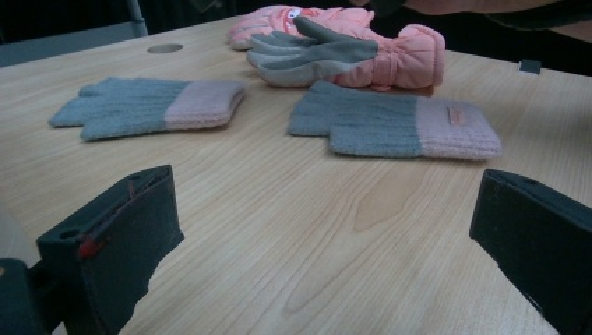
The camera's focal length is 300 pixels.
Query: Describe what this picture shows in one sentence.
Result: A pair of grey and pink knitted gloves lies on a light tabletop in front of some puffier pink and grey gloves, with dark gripper jaws at the left and right.
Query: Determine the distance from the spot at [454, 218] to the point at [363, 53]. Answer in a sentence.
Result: The segment joining the spot at [454, 218] and the point at [363, 53] has a length of 195 millimetres.
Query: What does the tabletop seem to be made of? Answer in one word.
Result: Wood
